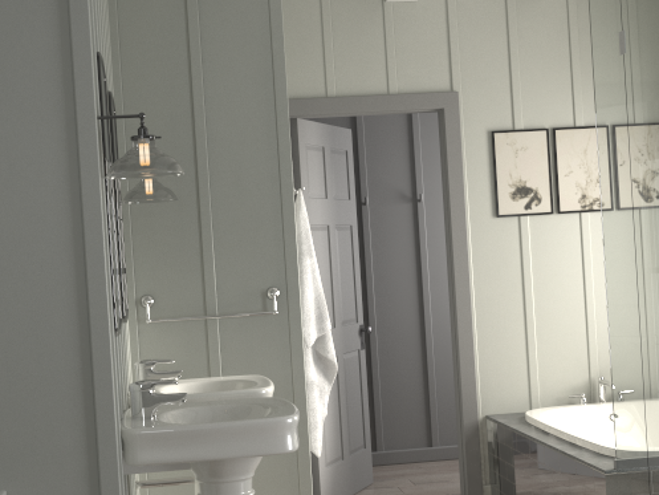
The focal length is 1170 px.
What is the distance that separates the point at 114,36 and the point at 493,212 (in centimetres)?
233

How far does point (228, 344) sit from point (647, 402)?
1779 millimetres

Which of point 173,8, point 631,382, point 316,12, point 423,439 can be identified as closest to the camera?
point 631,382

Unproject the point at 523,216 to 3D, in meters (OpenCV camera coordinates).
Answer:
(1.04, -0.16, 6.32)

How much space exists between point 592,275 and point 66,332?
379cm

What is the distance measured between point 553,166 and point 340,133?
124cm

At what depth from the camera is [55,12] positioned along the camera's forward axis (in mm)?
3253

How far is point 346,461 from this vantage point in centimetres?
656

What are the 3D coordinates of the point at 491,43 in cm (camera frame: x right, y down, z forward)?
(86, -109, 631)

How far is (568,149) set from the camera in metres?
6.35

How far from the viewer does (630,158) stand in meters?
4.33

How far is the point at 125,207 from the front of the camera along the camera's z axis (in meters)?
5.00

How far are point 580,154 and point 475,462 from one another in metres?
1.74

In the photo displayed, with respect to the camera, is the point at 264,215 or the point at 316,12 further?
the point at 316,12

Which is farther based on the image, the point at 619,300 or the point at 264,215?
the point at 264,215

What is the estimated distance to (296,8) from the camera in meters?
6.17

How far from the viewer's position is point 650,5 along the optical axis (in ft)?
13.4

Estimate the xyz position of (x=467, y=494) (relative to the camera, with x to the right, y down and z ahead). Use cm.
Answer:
(73, 132, 625)

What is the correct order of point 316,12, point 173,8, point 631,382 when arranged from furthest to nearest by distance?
point 316,12
point 173,8
point 631,382

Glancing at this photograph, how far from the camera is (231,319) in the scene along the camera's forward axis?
507 cm

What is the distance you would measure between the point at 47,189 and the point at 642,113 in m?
2.15

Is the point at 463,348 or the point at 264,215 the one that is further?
the point at 463,348

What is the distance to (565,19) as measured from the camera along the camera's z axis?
638 centimetres
